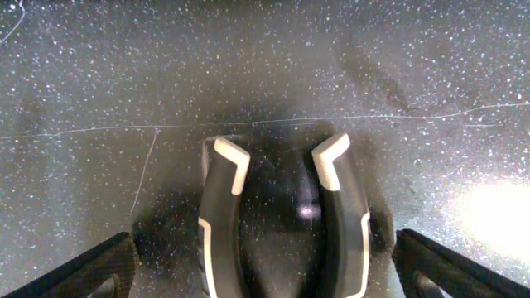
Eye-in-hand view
[request] With the origin at the pliers at (217, 206) and x increasing to the left in the image, is the thin scratch at (387, 116)'s x coordinate positive or negative?
[reply] negative
[request] Seen from the camera, which direction should I sweep my arm to get from the pliers at (217, 206) over to the thin scratch at (387, 116): left or right?
[reply] right
[request] Reading the image line by line, starting at the top like a page of text, which of the thin scratch at (387, 116) or the pliers at (217, 206) comes earlier?
[reply] the thin scratch
